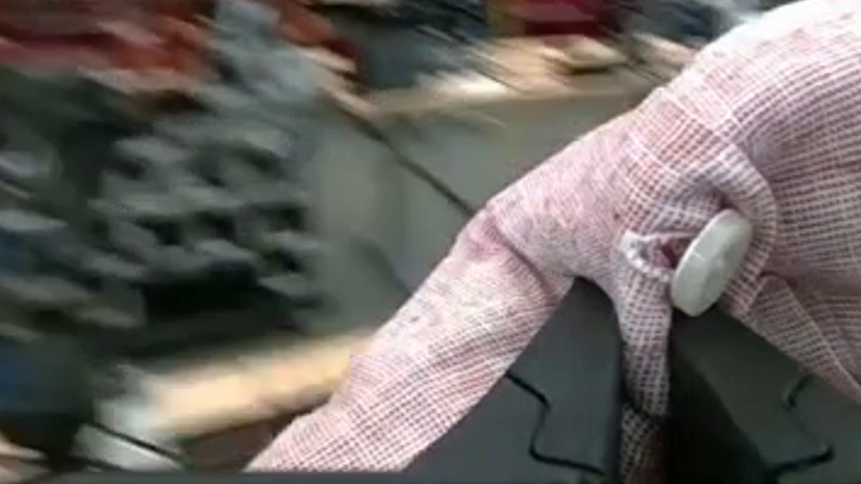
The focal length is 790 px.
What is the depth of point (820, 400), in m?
0.069
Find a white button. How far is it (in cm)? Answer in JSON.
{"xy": [721, 246], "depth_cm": 9.0}
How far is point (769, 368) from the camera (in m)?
0.075
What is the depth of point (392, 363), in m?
0.104
